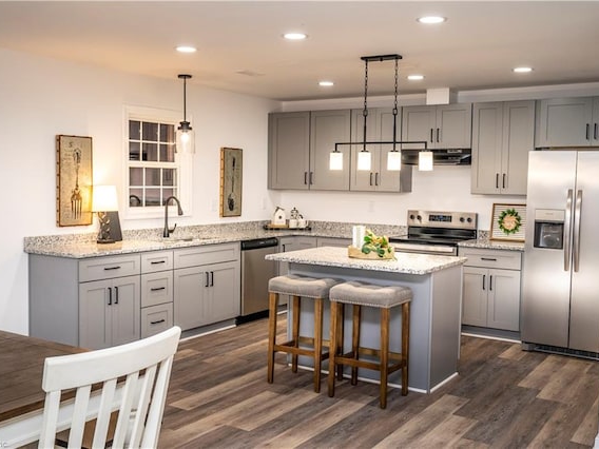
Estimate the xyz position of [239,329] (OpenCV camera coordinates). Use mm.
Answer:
(-566, 997, 6309)

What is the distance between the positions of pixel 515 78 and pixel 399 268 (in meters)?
2.54

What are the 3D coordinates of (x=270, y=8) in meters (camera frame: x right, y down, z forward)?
(-0.15, -1.14, 3.51)

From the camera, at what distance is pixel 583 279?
17.3 feet

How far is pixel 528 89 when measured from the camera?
6.31 metres

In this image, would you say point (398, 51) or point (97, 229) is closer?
point (398, 51)

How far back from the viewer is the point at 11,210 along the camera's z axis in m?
4.98

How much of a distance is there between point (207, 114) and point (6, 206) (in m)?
2.37

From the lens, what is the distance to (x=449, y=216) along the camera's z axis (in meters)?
6.75

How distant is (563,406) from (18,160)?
4217mm

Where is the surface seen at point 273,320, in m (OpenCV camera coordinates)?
(-0.18, 0.68, 4.67)

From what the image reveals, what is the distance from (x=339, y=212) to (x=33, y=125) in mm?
3537

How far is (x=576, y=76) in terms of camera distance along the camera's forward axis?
18.5ft

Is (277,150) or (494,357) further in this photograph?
(277,150)

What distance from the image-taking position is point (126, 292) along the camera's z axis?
5225 mm

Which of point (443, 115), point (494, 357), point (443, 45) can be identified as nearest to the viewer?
point (443, 45)

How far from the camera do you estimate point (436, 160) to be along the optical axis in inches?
254

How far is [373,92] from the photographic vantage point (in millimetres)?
6776

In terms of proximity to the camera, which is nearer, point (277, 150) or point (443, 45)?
point (443, 45)

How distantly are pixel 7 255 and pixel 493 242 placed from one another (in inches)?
162

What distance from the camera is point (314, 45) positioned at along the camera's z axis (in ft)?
14.6

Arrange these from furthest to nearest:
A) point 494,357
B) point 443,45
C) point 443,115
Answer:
point 443,115 > point 494,357 > point 443,45

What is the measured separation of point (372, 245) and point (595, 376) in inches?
77.3
